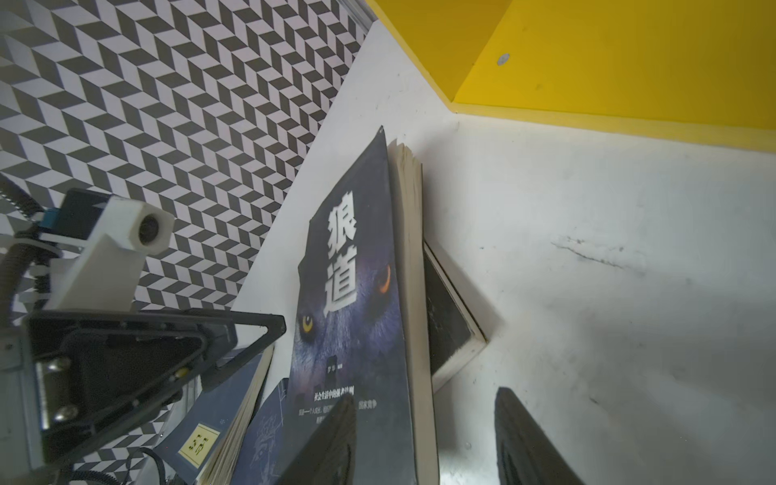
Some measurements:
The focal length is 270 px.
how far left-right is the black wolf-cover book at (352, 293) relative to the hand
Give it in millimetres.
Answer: To be in line with the black wolf-cover book at (352, 293), the fingertips should slide 34mm to the left.
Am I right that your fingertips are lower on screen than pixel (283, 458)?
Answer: No.
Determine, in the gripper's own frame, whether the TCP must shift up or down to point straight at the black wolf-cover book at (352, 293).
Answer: In the gripper's frame, pointing straight at the black wolf-cover book at (352, 293) requires the gripper to move down.
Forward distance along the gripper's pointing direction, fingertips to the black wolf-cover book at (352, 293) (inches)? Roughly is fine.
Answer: Along the tool axis, the black wolf-cover book at (352, 293) sits beyond the tool tip by 4in.
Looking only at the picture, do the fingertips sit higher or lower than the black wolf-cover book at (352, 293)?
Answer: In the picture, the fingertips appear lower than the black wolf-cover book at (352, 293).
